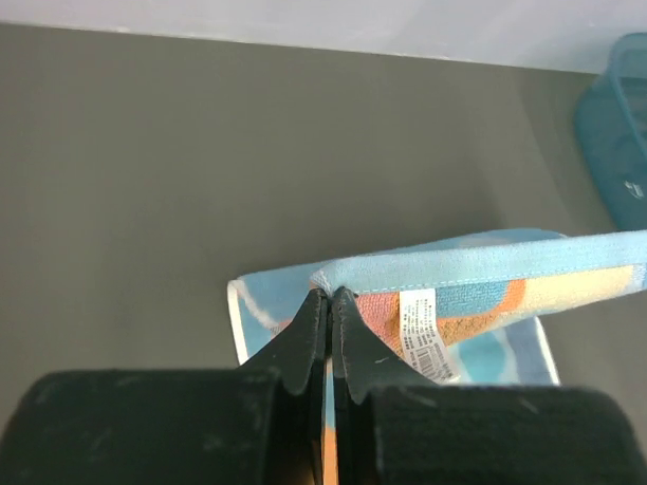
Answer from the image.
Prompt: Work out whether the spot at (388, 349) or the spot at (74, 347) is the more distant one.
Response: The spot at (74, 347)

Prompt: I'm checking: the spot at (543, 16) further than 0.22 m from the camera? (Y/N)
Response: Y

Prompt: I need to know which is nearer the camera, the spot at (512, 212) or the spot at (135, 79).
Response: The spot at (135, 79)

Prompt: Quick one: the spot at (75, 278) nearer the lens than the spot at (449, 178)? (Y/N)
Response: Y

Prompt: The spot at (388, 349) and the spot at (512, 212): distance?
Response: 0.346 m

Prompt: I'd like to know the distance between the spot at (449, 178) and the spot at (74, 347).
Response: 0.320 m

